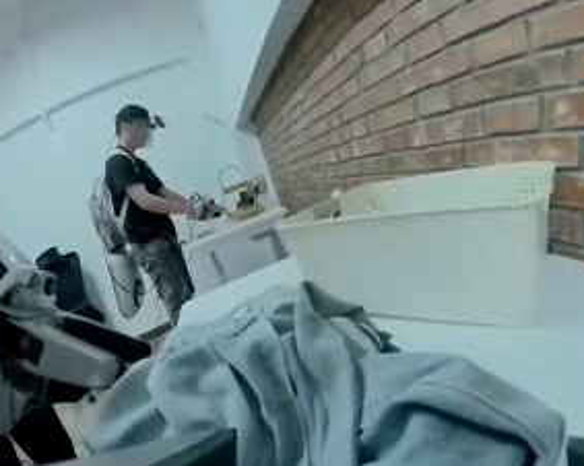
From the viewpoint of this shot, is the person at [145, 227] under 100 centimeters away?
no
What's the range from the camera to the spot at pixel [166, 289] (cm)?
Around 182.3 centimeters.
Assess if the spot at pixel [168, 217] is at a larger distance from the camera than the spot at pixel [582, 52].
yes
I want the one farther from the camera, the spot at pixel [335, 213] or the spot at pixel [514, 67].
I think the spot at pixel [335, 213].
Give the depth of the spot at pixel [378, 293] relative to the camera. [cm]
It's about 37.1 centimeters away.
